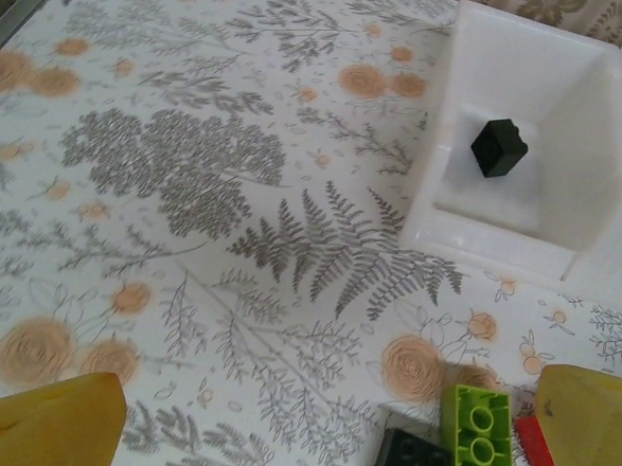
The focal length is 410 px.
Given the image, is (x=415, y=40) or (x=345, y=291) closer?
(x=345, y=291)

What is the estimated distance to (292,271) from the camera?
26.9 cm

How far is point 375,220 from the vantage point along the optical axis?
29.3cm

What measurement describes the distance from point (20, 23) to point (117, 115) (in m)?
0.125

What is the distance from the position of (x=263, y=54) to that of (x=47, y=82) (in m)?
0.168

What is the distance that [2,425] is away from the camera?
7.2 cm

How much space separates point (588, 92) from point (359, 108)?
16.8 centimetres

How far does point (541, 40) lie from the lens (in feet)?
0.964

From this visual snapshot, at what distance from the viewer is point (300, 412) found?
231 millimetres

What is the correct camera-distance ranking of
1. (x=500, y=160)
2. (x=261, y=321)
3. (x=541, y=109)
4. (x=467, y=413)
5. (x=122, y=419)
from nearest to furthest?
(x=122, y=419), (x=467, y=413), (x=261, y=321), (x=500, y=160), (x=541, y=109)

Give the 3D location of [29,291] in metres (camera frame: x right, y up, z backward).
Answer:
(-0.165, -0.035, -0.244)

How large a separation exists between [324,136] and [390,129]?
0.055m

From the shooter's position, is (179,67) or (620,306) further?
(179,67)

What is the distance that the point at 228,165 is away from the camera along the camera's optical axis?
0.300 m

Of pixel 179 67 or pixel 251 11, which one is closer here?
pixel 179 67

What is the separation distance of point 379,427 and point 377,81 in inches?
10.81

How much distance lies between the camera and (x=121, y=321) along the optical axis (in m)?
0.242

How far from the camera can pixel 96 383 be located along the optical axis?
86 millimetres

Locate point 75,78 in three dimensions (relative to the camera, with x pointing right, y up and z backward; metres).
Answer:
(-0.180, 0.118, -0.320)

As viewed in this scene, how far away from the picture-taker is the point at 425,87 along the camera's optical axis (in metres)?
0.362

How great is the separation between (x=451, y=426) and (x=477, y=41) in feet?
0.881

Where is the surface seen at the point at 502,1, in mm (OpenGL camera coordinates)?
(202, 243, -428)

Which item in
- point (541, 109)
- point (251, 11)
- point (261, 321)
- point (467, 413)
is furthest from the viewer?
point (251, 11)
